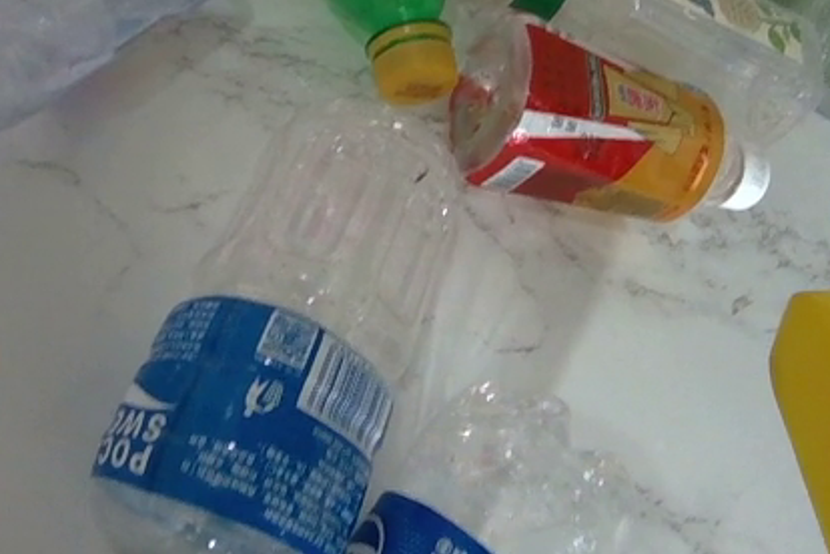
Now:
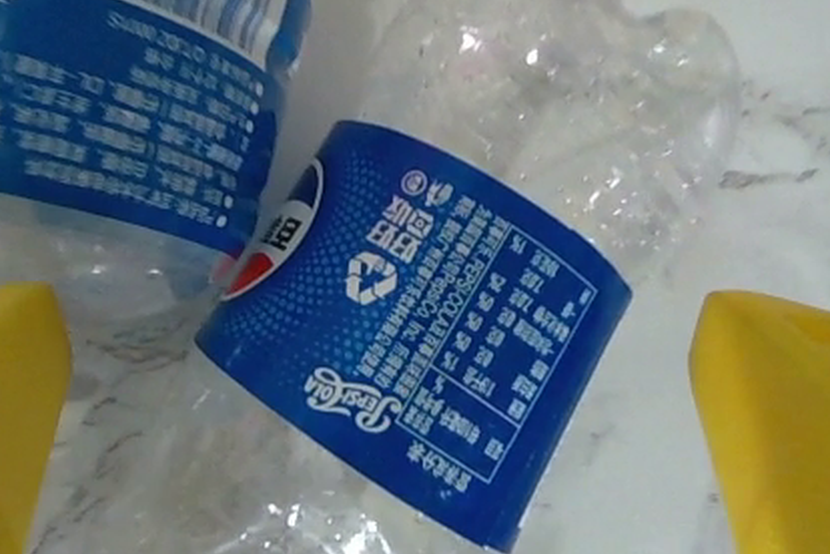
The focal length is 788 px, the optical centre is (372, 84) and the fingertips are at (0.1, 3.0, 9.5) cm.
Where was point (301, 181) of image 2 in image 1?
[364, 527]
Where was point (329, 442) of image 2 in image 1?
out of view
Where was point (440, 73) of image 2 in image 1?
[460, 477]
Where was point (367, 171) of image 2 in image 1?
[415, 534]
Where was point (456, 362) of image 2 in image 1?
out of view
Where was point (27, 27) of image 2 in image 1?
[274, 430]
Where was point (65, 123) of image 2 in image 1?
[285, 490]
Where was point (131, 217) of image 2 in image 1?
[304, 551]
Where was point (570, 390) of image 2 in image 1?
out of view
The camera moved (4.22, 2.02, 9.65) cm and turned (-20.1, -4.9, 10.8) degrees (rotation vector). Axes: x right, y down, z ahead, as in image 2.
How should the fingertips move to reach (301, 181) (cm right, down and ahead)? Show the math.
Same point in image 1: (364, 527)
Lens distortion: small
Corrected for the turn = (364, 527) rotated by (20.1, 4.9, -10.8) degrees = (479, 204)
Shift in x = 479 - 301 = 178 px
Pixels from centre = 479 - 372 = 107 px
Depth = (focal length * move right - pixels from centre * move ahead) / shift = (788 * 4.22 - 107 * 9.65) / 178 = (3325.36 - 1032.55) / 178 = 2292.81 / 178 = 12.9 cm
Right of the camera = (x - centre x) * depth / focal length = (301 - 372) * 12.9 / 788 = -1.2 cm
Down from the camera = (y - centre y) * depth / focal length = (181 - 84) * 12.9 / 788 = 1.6 cm
From the fingertips = (right, down, depth) - fingertips = (-1.2, 1.6, 12.9) - (0.1, 3.0, 9.5) = (-1.3, -1.4, 3.4) cm
Between the fingers? no
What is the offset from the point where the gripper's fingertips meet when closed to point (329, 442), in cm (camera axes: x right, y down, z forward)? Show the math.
Same point in image 1: out of view, so can't triangulate
Depth ≈ 9.6 cm
Right of the camera = (x - centre x) * depth / focal length = (329 - 372) * 9.6 / 788 = -0.5 cm
Down from the camera = (y - centre y) * depth / focal length = (442 - 84) * 9.6 / 788 = 4.4 cm
From the fingertips = (right, down, depth) - fingertips = (-0.5, 4.4, 9.6) - (0.1, 3.0, 9.5) = (-0.6, 1.4, 0.1) cm
Between the fingers? maybe
